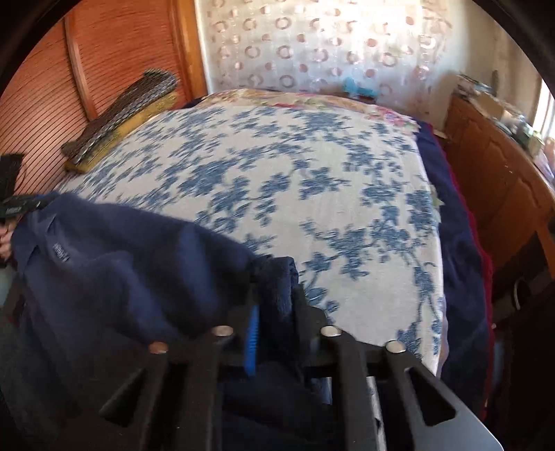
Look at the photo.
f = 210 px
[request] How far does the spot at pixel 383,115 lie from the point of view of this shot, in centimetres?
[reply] Around 96.0 centimetres.
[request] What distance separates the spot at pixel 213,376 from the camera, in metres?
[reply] Somewhere near 0.052 metres.
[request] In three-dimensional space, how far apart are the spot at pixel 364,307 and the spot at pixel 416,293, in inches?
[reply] Estimated: 1.6 inches.
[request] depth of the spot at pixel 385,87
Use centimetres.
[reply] Roughly 137.5 centimetres.
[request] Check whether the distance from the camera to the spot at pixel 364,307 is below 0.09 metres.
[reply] nope
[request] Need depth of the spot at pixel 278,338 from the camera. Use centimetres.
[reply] About 9.2 centimetres from the camera.
